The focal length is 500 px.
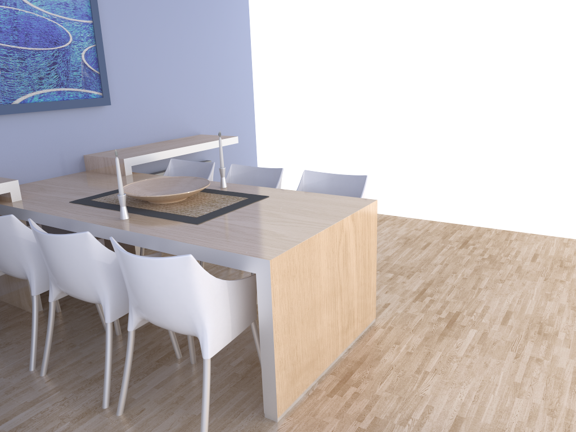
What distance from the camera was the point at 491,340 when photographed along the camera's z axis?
2622 mm

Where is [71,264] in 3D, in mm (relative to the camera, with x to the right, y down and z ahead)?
(-925, 208, 2133)

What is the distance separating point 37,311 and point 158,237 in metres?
0.86

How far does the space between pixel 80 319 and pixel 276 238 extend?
1602mm

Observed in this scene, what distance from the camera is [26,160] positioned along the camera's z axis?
3.42 m

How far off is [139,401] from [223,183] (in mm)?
1355

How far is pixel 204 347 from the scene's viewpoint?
6.15 feet

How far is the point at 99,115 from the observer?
3.85 meters

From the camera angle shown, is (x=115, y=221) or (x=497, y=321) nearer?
(x=115, y=221)

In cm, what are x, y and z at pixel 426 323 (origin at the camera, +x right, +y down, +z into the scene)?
(78, 61, 282)

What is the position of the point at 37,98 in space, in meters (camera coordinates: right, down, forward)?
(-1.69, -0.79, 3.36)

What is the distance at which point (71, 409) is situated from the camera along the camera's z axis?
219 cm

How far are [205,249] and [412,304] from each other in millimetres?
1548

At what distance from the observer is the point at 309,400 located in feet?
7.21

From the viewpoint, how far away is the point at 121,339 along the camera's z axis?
2766 millimetres

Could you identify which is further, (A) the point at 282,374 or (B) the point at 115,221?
(B) the point at 115,221

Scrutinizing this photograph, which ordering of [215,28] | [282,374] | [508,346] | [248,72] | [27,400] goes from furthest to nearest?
1. [248,72]
2. [215,28]
3. [508,346]
4. [27,400]
5. [282,374]

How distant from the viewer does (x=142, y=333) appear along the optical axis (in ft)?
9.27

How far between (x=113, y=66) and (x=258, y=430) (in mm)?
3044

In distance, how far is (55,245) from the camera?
2111 millimetres

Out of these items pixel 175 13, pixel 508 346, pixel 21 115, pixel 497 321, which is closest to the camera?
pixel 508 346

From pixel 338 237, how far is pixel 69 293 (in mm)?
1262
